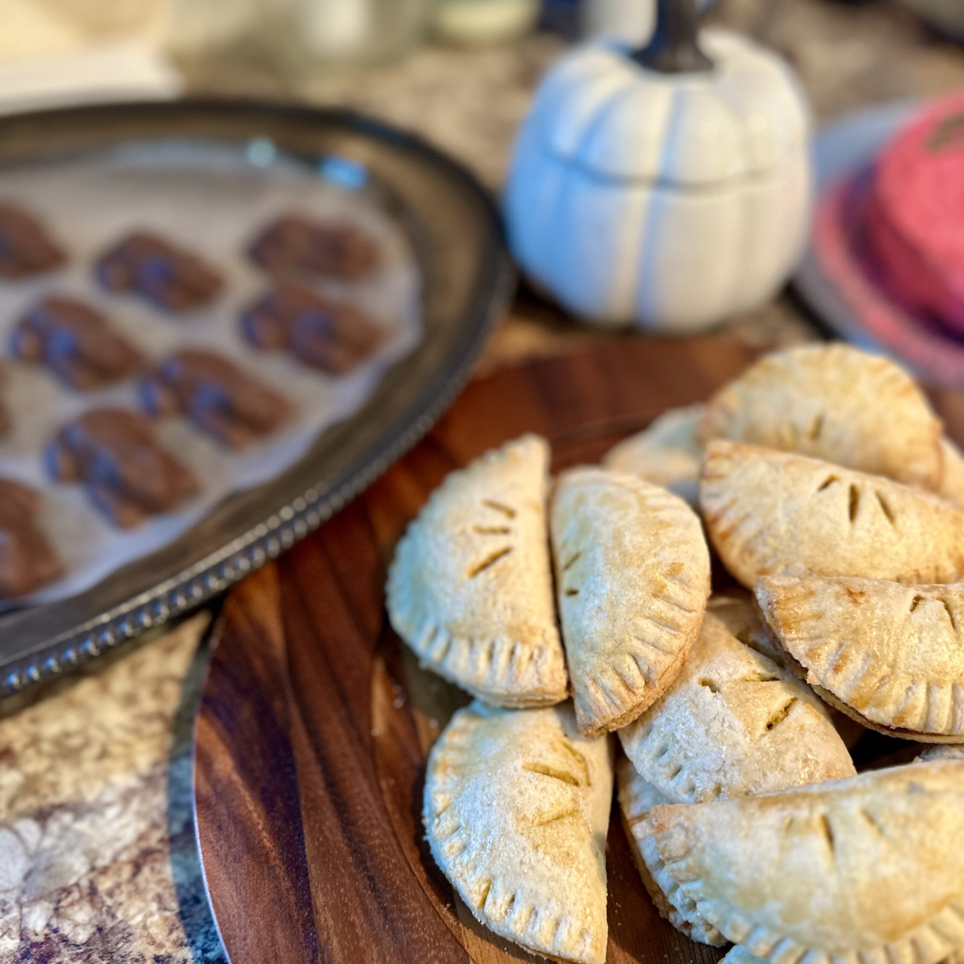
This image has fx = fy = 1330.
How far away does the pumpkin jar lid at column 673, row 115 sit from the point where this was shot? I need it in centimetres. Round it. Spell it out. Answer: fifty-six centimetres
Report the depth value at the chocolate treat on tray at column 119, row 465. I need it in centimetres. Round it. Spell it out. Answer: fifty-four centimetres
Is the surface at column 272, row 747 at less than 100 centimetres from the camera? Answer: yes
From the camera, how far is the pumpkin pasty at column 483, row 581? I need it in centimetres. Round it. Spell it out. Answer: forty-five centimetres
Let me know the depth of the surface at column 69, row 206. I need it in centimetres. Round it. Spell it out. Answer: sixty-nine centimetres
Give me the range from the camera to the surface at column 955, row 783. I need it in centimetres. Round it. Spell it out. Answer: thirty-eight centimetres
